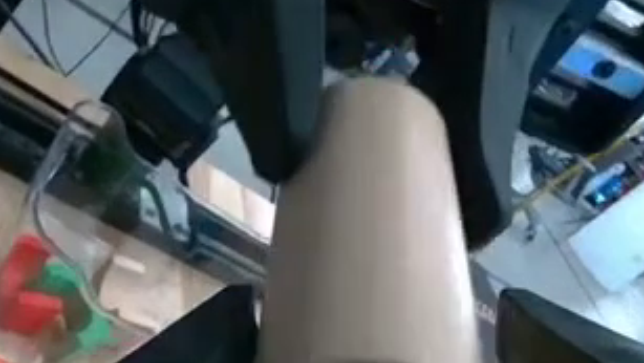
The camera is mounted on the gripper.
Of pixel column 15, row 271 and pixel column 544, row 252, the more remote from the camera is pixel column 544, row 252.
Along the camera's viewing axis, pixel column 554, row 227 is 539.8 centimetres out.
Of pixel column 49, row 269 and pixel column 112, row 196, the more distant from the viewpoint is pixel column 112, row 196.
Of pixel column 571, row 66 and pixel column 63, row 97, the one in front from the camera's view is pixel column 571, row 66.
